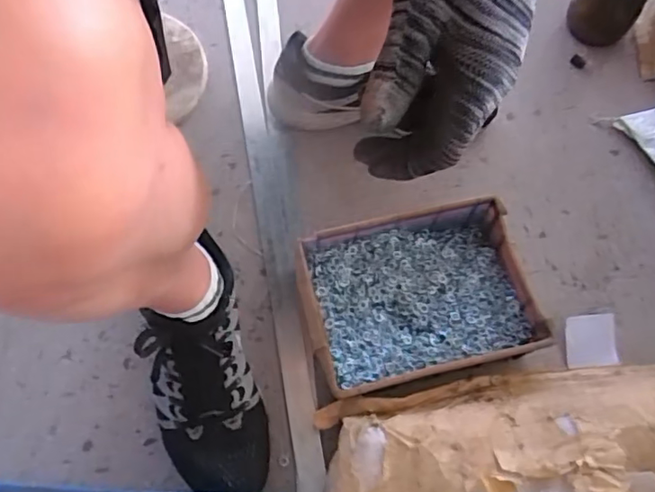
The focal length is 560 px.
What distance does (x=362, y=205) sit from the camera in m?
0.692

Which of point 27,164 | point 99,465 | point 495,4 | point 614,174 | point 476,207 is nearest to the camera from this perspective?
point 27,164

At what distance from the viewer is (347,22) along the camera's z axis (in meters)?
0.578

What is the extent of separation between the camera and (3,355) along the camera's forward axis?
612 mm

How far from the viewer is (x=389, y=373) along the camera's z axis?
0.580 metres

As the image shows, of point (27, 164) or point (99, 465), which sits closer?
point (27, 164)

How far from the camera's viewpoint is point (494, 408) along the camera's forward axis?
0.542 meters

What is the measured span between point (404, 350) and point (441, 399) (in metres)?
0.062

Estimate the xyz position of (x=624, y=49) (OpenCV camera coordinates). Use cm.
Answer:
(44.0, -29.0, 82.7)

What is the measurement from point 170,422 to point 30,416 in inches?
6.54

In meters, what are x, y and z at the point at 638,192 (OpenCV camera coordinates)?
(0.399, -0.068, 0.720)

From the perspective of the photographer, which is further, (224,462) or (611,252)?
(611,252)

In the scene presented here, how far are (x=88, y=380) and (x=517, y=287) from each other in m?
0.477

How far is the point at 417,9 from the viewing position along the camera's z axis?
10.71 inches

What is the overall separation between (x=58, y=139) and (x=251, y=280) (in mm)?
507

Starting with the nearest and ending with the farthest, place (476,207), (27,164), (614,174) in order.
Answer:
(27,164), (476,207), (614,174)

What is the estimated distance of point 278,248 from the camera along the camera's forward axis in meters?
0.667

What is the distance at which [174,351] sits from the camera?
0.529 metres

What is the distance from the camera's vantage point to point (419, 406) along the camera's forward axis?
1.834ft

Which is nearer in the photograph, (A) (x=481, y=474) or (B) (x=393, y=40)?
(B) (x=393, y=40)

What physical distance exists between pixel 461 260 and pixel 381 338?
13.2 centimetres

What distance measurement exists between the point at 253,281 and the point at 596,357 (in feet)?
1.306

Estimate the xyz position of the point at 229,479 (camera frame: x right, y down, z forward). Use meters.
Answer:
(-0.090, 0.215, 0.516)
